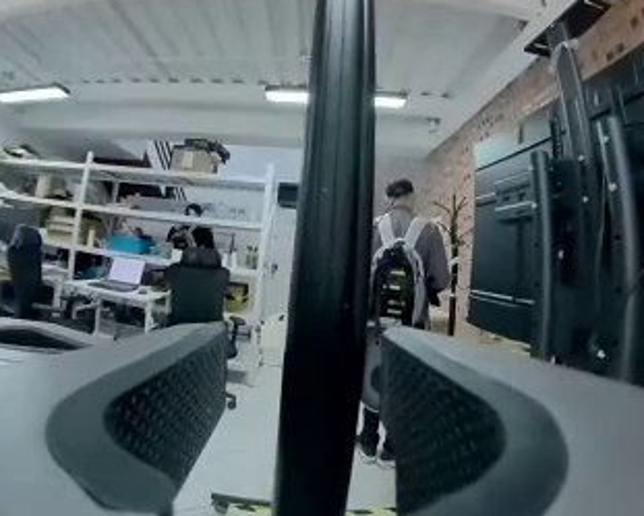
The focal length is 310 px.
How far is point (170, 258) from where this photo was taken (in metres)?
2.46

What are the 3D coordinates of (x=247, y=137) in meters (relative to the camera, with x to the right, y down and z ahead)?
(-0.715, -1.117, 2.749)

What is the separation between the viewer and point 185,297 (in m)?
2.10

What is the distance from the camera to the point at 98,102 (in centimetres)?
261.5

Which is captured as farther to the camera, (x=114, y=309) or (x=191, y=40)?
(x=114, y=309)

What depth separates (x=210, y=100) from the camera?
2452 mm

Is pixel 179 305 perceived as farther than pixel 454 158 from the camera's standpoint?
No

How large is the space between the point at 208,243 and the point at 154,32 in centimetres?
166.5

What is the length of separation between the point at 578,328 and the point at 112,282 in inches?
101.66

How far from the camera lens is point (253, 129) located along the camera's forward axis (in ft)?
8.89

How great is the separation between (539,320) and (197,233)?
2348mm

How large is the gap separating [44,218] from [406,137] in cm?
355.6

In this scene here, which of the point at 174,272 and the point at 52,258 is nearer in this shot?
the point at 174,272

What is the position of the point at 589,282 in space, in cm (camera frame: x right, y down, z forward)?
(47.7, 7.0, 47.9)

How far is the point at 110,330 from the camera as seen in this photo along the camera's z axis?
249.5 cm

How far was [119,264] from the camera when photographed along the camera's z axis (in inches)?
86.43

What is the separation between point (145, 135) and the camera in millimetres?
2797
